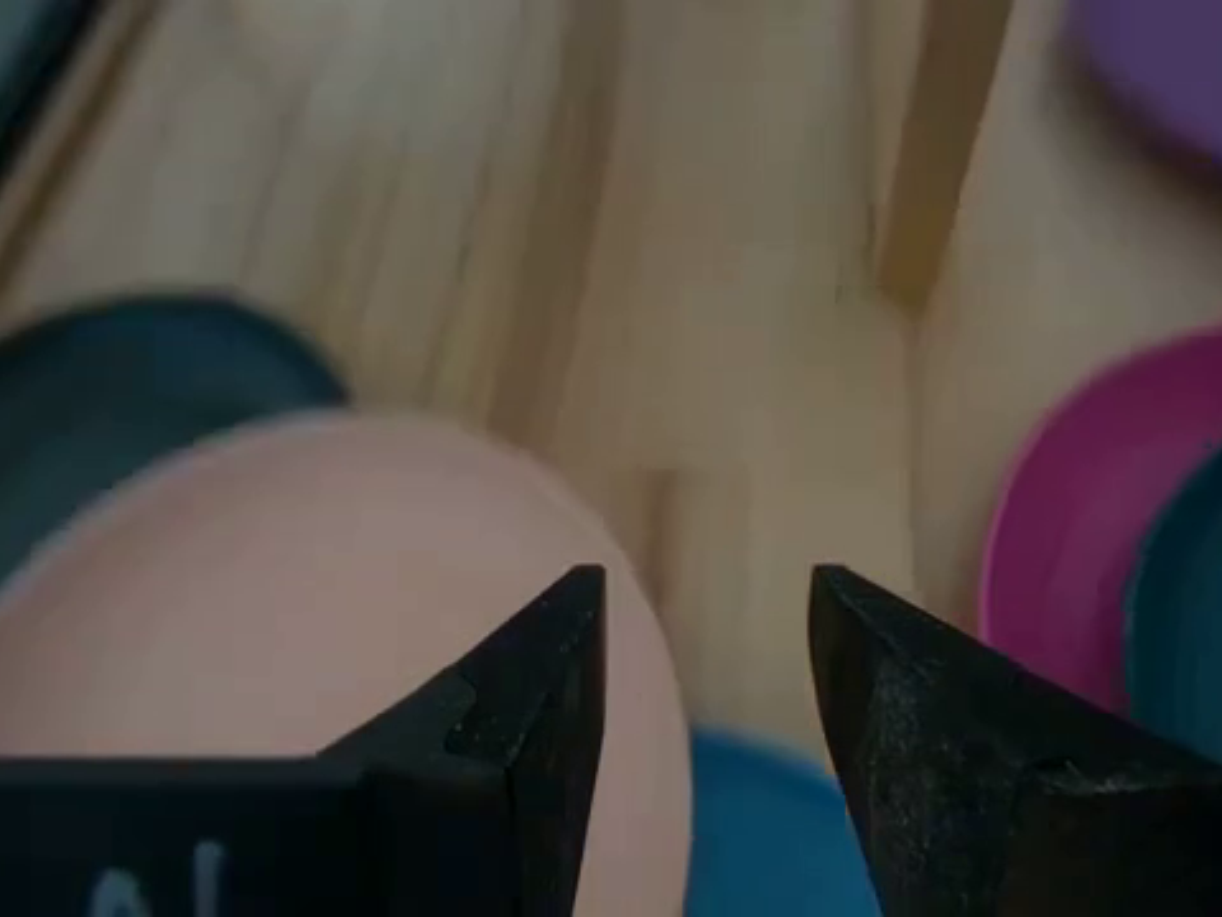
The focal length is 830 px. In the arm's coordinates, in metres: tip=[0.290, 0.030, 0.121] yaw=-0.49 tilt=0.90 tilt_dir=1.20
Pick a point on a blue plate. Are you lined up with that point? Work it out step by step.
Blue plate: pixel (780, 867)
Spot straight below the gripper: (755, 773)
Gap right in the picture: about 0.004 m
Gap up in the picture: about -0.020 m
Picture right, in the arm's axes = (cos(yaw), sin(yaw)) = (cos(-0.49), sin(-0.49)) = (0.882, -0.471)
Picture up, in the arm's axes = (-sin(yaw), cos(yaw)) = (0.471, 0.882)
Move = gap right * picture right + gap up * picture up = 0.004 * (0.882, -0.471) + (-0.020) * (0.471, 0.882) = (-0.006, -0.020) m
Goal = tip + move = (0.290, 0.030) + (-0.006, -0.020) = (0.284, 0.010) m
Length of the move = sqrt((-0.006)^2 + (-0.020)^2) = 0.021 m
Lined up (within 0.02 m)? 0.021 >= 0.02, so no
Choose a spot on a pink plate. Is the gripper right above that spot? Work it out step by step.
Pink plate: pixel (1136, 429)
Spot straight below the gripper: (755, 773)
Gap right in the picture: about 0.118 m
Gap up in the picture: about 0.095 m
Picture right, in the arm's axes = (cos(yaw), sin(yaw)) = (cos(-0.49), sin(-0.49)) = (0.882, -0.471)
Picture up, in the arm's axes = (-sin(yaw), cos(yaw)) = (0.471, 0.882)
Move = gap right * picture right + gap up * picture up = 0.118 * (0.882, -0.471) + 0.095 * (0.471, 0.882) = (0.149, 0.028) m
Goal = tip + move = (0.290, 0.030) + (0.149, 0.028) = (0.439, 0.058) m
Length of the move = sqrt(0.149^2 + 0.028^2) = 0.152 m
Lined up (within 0.02 m)? 0.152 >= 0.02, so no
